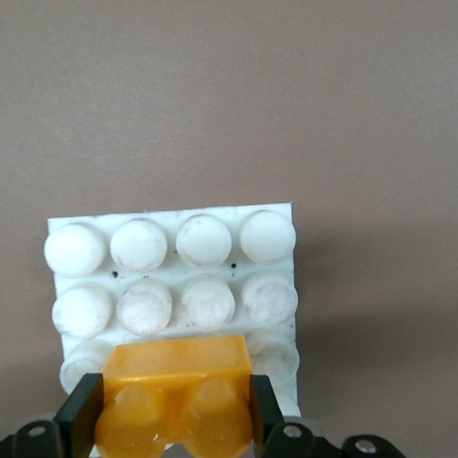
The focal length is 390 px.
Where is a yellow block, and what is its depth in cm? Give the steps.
Pixel: (175, 390)
Edges: (104, 408), (247, 398)
Size in the image = sqrt((247 - 104)^2 + (408 - 398)^2) = 143 px
Actual size: about 5.3 cm
Depth = focal length * actual size / size in the image = 390 * 5.3 / 143 = 14.5 cm
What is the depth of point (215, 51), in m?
0.200
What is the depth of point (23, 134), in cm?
20.1
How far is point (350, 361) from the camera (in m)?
0.225
